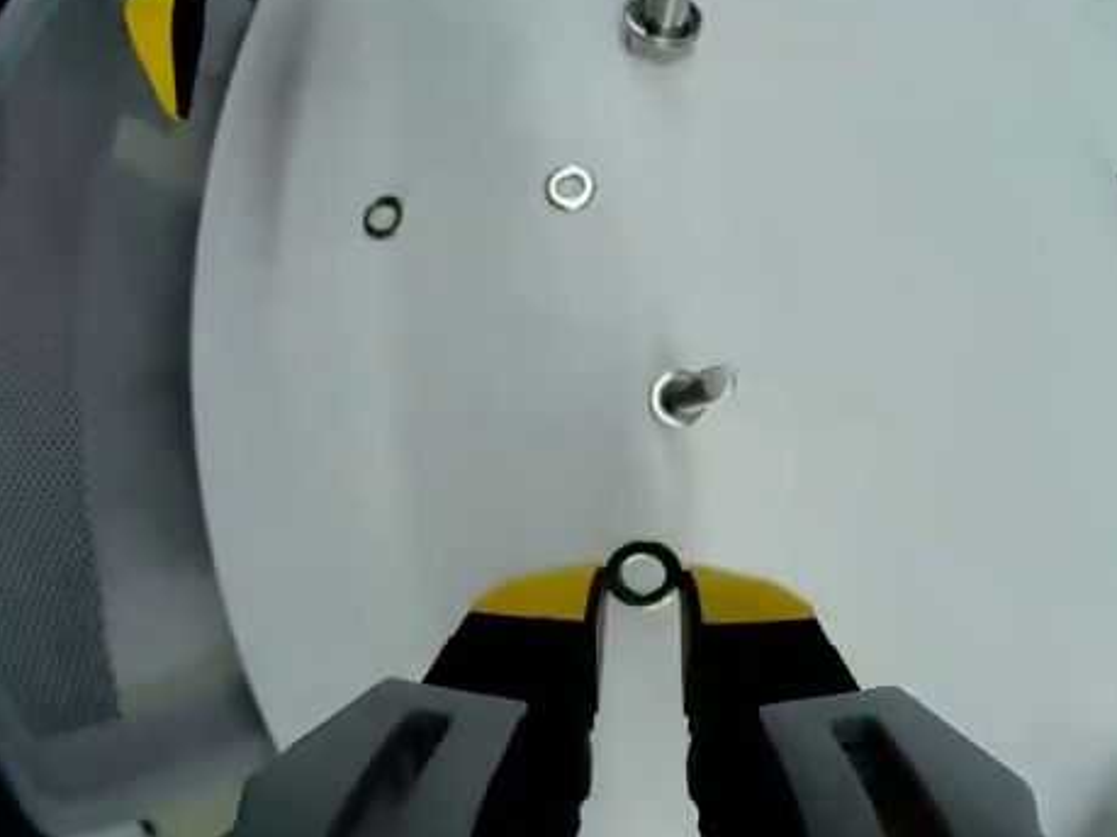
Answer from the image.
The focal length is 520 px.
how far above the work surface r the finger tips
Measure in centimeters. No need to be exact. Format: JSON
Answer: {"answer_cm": 5}
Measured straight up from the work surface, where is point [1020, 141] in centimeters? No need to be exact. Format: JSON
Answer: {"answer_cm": 0}
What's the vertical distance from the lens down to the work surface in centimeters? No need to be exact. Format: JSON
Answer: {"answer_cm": 19}
